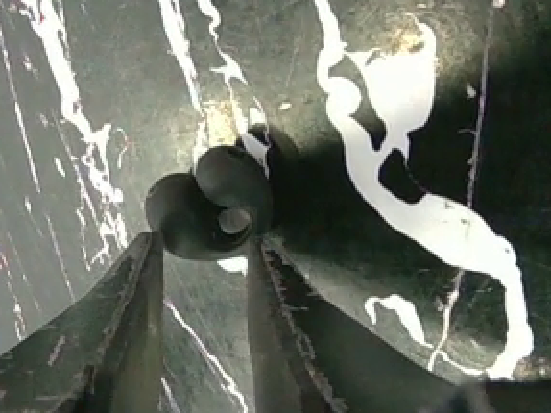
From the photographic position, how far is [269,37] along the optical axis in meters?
0.140

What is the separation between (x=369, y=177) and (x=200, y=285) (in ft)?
0.170

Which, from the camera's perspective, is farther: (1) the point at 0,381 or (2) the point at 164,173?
(2) the point at 164,173

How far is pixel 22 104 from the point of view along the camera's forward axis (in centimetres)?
18.1

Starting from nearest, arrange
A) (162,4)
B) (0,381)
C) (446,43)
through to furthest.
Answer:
(0,381) → (446,43) → (162,4)

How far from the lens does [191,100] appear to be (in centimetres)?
15.5

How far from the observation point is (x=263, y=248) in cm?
13.7

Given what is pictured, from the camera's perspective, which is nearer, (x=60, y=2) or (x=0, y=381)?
(x=0, y=381)

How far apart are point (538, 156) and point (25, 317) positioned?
148 millimetres

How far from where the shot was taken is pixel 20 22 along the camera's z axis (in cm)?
17.2

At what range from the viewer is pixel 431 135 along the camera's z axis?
13.2 centimetres

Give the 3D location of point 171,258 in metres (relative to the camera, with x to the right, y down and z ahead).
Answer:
(-0.024, 0.012, 0.174)

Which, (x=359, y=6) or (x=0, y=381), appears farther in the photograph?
(x=359, y=6)

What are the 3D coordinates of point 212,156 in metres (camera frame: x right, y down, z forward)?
(-0.013, -0.010, 0.150)

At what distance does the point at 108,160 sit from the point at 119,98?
16 millimetres

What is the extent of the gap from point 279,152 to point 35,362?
0.245ft

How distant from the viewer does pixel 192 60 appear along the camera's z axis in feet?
0.495

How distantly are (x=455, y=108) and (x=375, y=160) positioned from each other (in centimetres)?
1.8

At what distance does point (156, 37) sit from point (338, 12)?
4.2 centimetres

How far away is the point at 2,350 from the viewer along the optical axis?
0.223 m

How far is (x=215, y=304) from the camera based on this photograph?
6.75 inches

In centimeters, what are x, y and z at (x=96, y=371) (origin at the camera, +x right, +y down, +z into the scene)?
(-2.0, 1.8, 8.3)

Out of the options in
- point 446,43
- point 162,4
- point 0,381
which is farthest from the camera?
point 162,4
